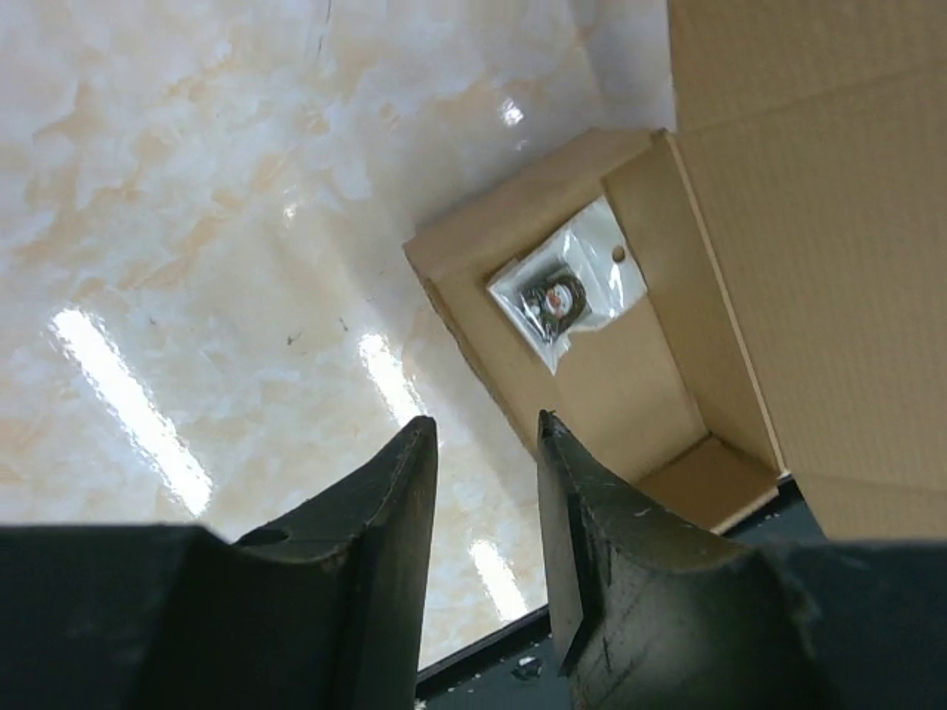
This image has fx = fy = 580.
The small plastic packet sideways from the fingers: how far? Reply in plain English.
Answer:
1.6 in to the right to line up with the small plastic packet.
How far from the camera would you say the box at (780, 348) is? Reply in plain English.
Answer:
Close to 8.7 in.
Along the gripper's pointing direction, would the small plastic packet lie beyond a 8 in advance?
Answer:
No.
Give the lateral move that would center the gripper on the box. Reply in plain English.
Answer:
Approximately 4.5 in to the right.
